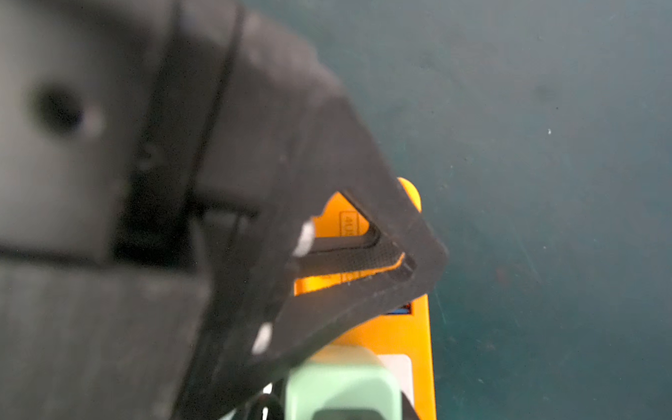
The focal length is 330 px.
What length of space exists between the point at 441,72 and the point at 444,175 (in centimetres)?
5.3

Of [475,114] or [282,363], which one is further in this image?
[475,114]

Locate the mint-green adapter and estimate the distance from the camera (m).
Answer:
(346,374), 0.074 m

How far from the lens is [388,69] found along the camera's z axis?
181 mm

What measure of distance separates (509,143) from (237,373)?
16.6 cm

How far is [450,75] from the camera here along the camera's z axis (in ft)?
0.60

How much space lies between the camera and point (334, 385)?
7.3 cm

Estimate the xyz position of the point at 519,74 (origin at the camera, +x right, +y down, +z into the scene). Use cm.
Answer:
(9.6, -6.6, 18.5)

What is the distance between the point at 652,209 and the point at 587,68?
0.245 ft

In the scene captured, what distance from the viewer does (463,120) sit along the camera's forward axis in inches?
6.98

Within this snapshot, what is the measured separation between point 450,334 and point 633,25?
0.19 meters

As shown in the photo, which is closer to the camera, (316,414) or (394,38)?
(316,414)

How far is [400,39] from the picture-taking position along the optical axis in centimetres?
18.5

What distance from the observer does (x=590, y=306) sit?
0.16 m

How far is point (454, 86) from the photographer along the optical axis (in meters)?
0.18

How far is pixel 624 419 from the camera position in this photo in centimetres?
15.2

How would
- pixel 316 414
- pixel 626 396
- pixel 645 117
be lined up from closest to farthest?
1. pixel 316 414
2. pixel 626 396
3. pixel 645 117

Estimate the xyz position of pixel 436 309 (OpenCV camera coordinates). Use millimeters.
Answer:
(46, 43, 157)
